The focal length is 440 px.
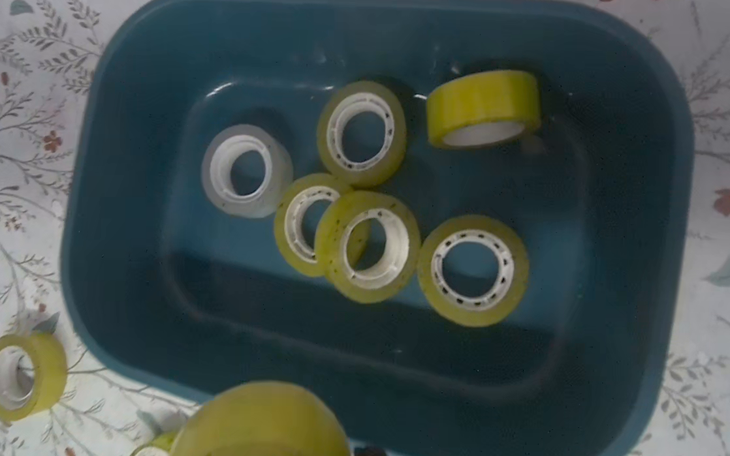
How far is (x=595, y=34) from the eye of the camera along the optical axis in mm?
165

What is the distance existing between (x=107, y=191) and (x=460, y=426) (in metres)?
0.20

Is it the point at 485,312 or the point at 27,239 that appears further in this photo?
the point at 27,239

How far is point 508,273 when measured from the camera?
0.21 m

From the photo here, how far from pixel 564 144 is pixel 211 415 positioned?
19.8 cm

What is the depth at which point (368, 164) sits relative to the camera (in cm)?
22.3

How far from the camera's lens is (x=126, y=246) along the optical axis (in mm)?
226

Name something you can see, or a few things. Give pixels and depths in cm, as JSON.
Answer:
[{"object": "storage box", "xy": [625, 248], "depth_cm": 18.0}, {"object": "tape roll", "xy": [249, 451], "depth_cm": 7.7}]

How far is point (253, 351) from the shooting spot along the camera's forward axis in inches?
9.17

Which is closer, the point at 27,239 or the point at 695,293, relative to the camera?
the point at 695,293

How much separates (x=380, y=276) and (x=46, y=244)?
0.23 metres

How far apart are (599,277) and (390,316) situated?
96mm

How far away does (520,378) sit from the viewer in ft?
0.71

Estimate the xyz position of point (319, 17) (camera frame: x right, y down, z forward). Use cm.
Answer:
(-2.0, -8.5, 18.8)

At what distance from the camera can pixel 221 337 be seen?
23.8 cm

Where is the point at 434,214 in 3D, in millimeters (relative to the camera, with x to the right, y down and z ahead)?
(35, -7, 230)

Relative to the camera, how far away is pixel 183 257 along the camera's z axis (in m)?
0.25
